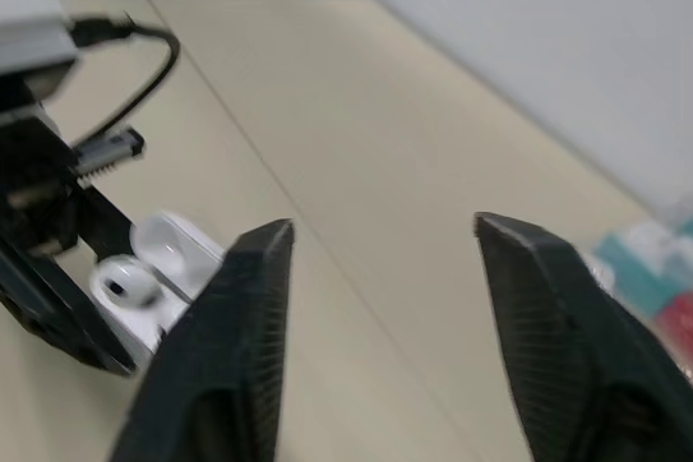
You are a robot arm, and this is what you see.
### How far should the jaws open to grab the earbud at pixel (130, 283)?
Around 17 mm

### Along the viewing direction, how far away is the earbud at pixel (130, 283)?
Around 176 mm

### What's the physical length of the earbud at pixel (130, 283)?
Around 23 mm

